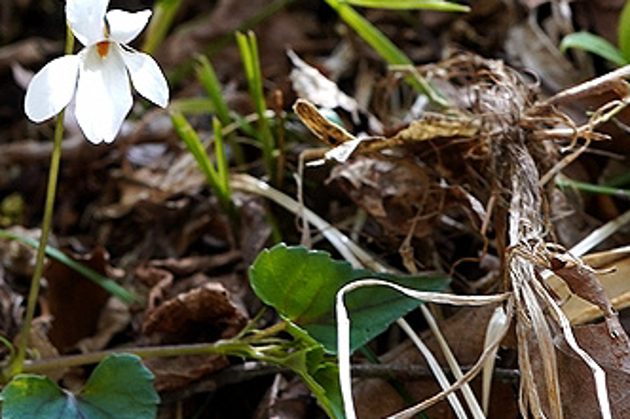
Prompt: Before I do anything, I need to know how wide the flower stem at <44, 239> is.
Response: roughly 0.1 centimeters

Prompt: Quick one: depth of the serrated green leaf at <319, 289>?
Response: roughly 19.8 centimeters

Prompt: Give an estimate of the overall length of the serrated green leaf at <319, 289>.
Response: roughly 2.4 centimeters

